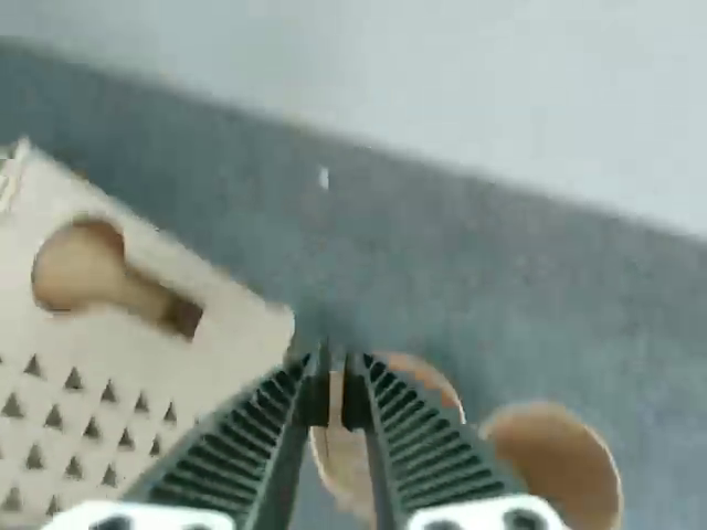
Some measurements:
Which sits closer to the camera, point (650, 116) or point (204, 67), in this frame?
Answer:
point (650, 116)
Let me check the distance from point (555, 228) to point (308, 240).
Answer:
20.8 cm
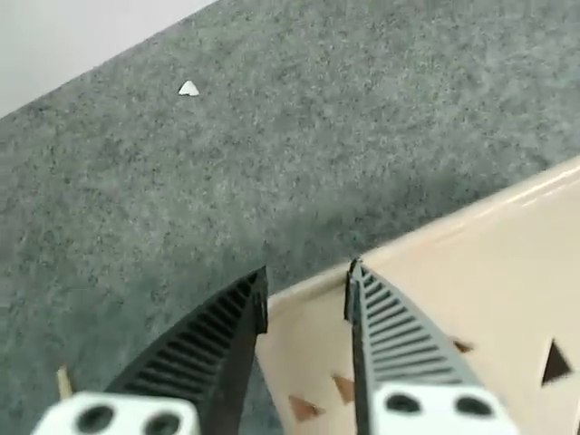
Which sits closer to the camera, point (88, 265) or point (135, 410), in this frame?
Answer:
point (135, 410)
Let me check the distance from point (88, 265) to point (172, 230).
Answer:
4.5 cm
